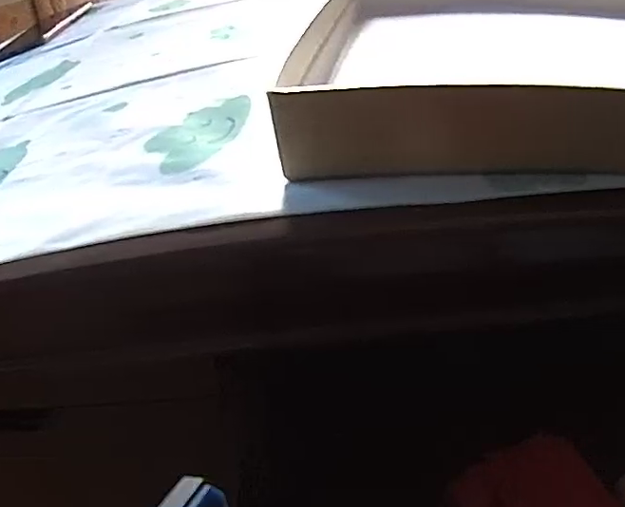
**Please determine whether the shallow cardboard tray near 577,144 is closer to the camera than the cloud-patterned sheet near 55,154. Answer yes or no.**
Yes.

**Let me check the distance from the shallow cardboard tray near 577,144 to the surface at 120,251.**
Roughly 14.3 centimeters in a straight line.

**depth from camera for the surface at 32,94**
Estimated at 35.4 centimeters.

